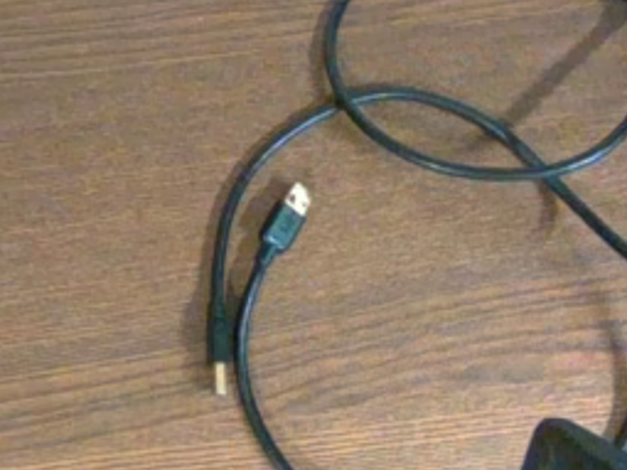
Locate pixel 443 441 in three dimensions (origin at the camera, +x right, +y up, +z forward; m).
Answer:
(0.052, -0.087, 0.363)

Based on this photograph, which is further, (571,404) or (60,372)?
(571,404)

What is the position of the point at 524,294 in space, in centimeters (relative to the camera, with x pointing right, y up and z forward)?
(9.1, -2.5, 38.2)

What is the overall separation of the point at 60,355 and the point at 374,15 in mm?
223

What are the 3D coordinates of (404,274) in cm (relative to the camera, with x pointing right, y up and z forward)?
(3.9, -1.7, 37.6)

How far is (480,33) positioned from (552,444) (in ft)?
1.102

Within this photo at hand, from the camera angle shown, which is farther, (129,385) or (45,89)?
(45,89)

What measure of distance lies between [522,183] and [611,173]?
0.041m

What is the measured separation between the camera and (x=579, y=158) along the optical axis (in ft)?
1.291

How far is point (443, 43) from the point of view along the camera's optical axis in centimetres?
40.5

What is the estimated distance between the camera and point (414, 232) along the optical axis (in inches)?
15.01

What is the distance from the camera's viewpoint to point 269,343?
14.22 inches

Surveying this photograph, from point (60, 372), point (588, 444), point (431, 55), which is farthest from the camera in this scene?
point (431, 55)

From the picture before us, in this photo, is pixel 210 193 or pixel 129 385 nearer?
pixel 129 385

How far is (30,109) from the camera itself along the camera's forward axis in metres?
0.369

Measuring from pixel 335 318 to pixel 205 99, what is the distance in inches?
4.70

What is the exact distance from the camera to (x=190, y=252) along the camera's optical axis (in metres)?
0.365

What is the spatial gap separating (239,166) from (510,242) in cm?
12.7

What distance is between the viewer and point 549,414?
14.64 inches

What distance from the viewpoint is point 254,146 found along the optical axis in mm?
380

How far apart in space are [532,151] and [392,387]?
129 millimetres

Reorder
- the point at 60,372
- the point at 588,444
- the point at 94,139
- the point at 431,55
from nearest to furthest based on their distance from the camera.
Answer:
1. the point at 588,444
2. the point at 60,372
3. the point at 94,139
4. the point at 431,55

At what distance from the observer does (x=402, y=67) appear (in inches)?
15.71
